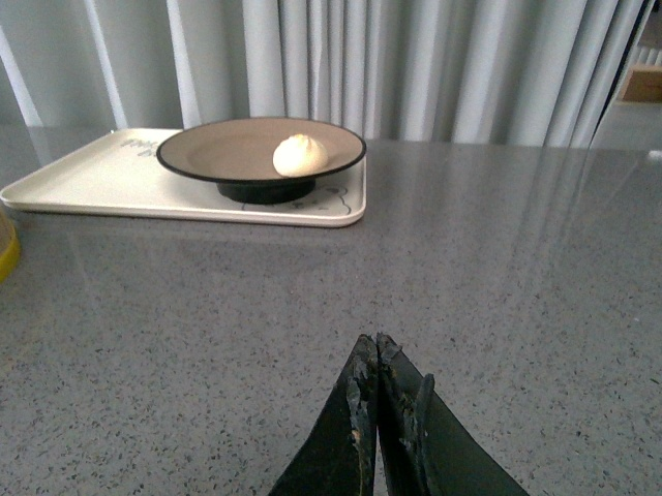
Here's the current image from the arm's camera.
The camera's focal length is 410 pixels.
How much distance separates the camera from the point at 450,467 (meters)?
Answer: Maybe 0.060 m.
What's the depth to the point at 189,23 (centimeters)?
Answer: It's roughly 58.5 cm from the lens.
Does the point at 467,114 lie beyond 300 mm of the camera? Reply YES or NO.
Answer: YES
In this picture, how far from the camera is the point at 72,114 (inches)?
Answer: Depth: 28.3 in.
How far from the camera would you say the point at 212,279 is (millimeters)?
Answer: Close to 323 mm.
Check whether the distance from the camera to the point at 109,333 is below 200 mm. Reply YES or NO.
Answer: NO
